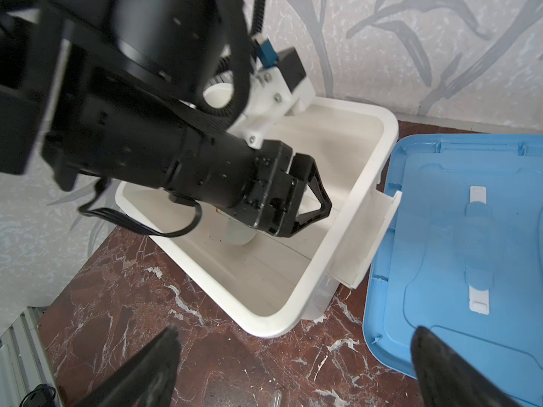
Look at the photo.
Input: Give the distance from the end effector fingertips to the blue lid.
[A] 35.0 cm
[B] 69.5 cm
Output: A
